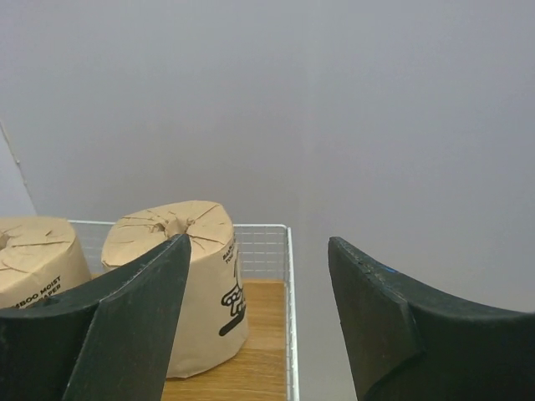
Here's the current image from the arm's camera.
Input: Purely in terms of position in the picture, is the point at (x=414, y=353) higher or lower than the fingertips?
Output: Lower
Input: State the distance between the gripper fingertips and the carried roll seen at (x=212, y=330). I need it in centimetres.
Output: About 13.1 centimetres
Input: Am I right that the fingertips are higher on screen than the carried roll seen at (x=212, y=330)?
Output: Yes
